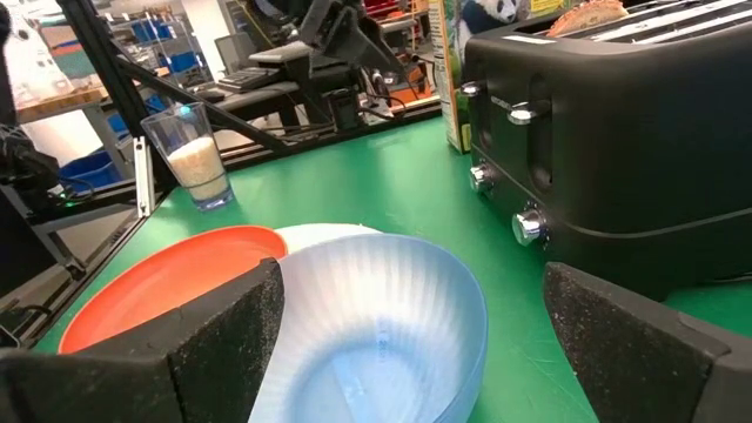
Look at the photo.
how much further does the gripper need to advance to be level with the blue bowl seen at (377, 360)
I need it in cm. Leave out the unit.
10.8
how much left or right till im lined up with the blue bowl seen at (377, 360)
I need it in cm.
left: 0.9
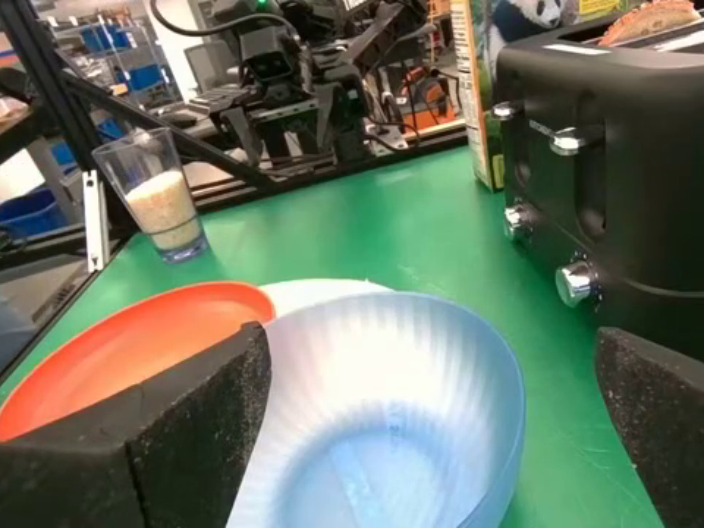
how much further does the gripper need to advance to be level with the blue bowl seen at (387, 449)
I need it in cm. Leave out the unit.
10.8
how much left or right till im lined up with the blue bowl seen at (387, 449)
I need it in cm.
left: 0.9
